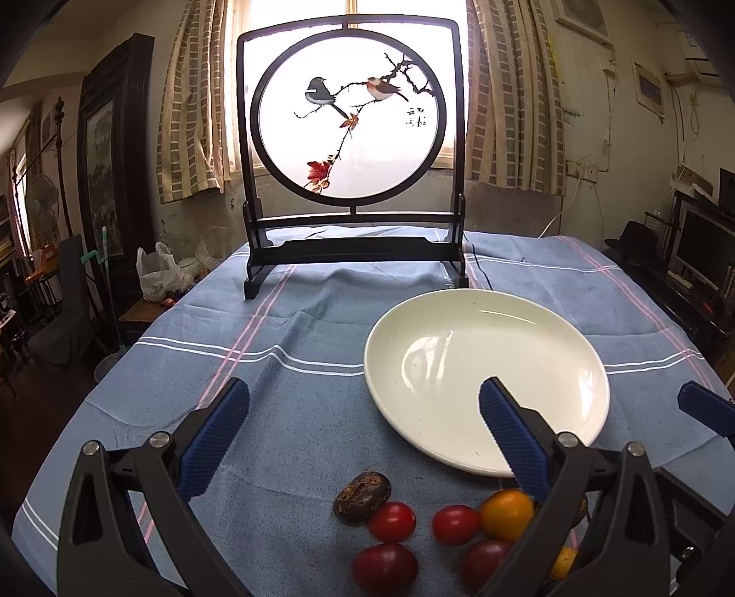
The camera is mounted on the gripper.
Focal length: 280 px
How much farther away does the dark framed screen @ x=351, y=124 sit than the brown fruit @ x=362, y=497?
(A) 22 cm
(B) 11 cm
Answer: A
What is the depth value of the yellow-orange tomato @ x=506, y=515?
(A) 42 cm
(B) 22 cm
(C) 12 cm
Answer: C
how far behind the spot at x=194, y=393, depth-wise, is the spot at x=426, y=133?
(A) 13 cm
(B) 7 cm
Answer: A
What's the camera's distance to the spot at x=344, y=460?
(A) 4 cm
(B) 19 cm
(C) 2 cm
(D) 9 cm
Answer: B
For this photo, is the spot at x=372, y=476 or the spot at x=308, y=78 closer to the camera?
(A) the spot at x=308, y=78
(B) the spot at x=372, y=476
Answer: B
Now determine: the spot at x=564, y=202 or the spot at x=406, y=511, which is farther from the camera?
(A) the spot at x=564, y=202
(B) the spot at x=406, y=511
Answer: A
